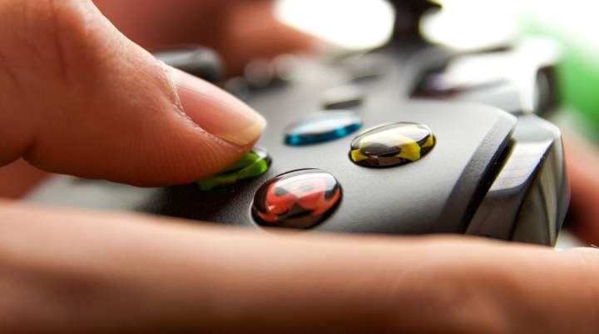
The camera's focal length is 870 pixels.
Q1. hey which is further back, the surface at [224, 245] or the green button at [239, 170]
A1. That's the green button at [239, 170].

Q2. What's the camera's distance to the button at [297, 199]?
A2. Around 0.101 m.

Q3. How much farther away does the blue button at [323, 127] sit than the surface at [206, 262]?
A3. Something like 0.037 m.

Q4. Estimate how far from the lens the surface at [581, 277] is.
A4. 0.093 m from the camera.

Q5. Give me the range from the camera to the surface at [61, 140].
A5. I'd say 0.109 m.

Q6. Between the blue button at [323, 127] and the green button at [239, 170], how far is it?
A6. 0.014 m or so.

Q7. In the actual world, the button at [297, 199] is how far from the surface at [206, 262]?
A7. Looks like 0.021 m.

